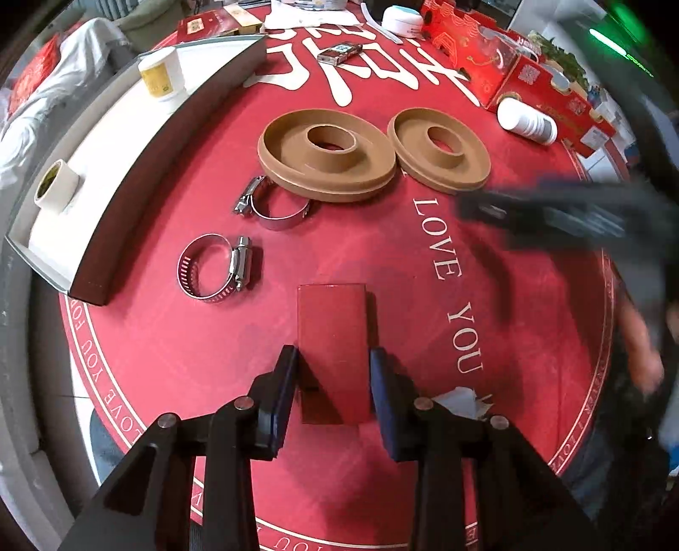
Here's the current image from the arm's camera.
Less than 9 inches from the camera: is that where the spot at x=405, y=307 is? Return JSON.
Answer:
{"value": true}
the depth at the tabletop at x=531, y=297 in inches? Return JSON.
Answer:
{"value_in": 5.8}
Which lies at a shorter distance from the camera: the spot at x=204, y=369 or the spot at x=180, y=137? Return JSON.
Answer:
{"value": "spot at x=204, y=369"}
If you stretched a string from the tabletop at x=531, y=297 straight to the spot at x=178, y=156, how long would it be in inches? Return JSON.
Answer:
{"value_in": 11.0}
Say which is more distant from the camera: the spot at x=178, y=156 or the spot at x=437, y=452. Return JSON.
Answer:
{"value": "spot at x=178, y=156"}
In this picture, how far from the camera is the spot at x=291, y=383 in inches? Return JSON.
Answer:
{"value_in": 3.9}
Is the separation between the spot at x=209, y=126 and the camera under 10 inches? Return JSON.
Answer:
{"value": true}
